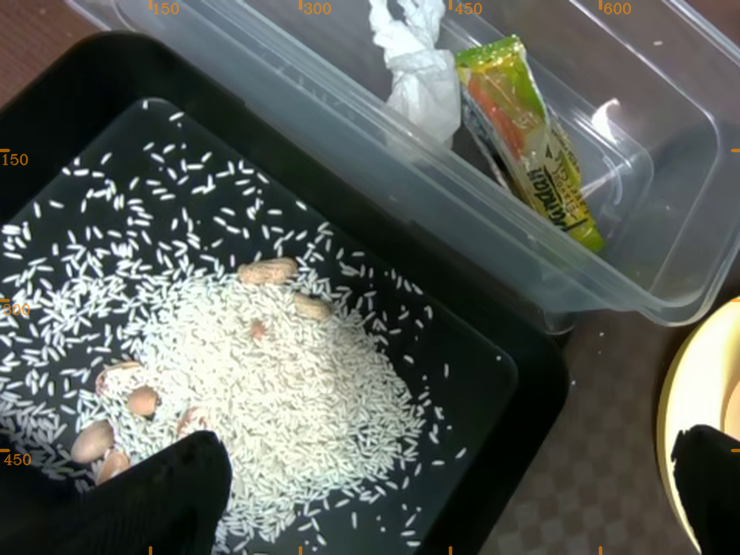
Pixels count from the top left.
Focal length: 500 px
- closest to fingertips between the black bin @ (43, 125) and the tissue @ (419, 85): The tissue.
